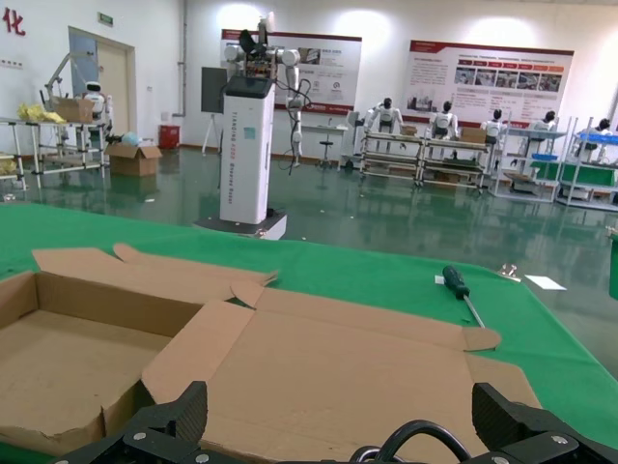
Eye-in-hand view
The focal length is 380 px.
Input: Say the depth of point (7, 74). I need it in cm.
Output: Its depth is about 447.9cm.
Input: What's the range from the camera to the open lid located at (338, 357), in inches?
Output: 16.3in or so.
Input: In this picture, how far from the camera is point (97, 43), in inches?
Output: Looks like 215.7in.
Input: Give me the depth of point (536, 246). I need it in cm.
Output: It's roughly 365.5cm from the lens.
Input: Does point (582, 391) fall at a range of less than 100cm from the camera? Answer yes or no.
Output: Yes.
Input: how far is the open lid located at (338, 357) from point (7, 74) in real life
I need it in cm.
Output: Approximately 584.2cm.
